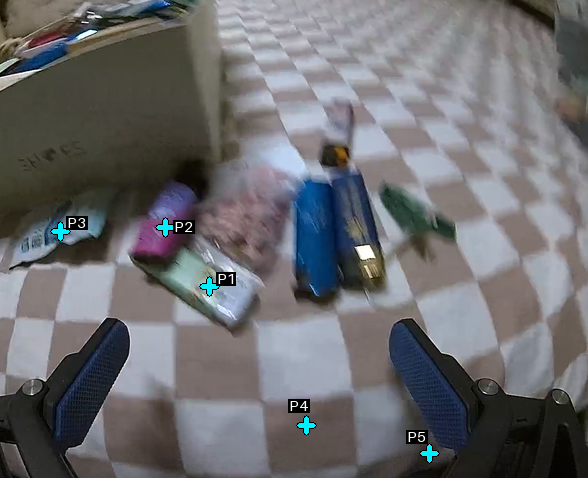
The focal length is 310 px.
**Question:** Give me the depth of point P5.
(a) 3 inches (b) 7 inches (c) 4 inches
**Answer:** c

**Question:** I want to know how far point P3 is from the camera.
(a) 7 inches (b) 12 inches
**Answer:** a

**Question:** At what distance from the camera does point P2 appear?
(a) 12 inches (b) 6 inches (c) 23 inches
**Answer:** b

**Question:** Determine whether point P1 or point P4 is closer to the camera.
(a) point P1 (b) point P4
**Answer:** b

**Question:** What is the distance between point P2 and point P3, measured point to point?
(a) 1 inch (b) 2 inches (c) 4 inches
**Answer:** c

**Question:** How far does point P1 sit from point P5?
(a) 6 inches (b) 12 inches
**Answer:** a

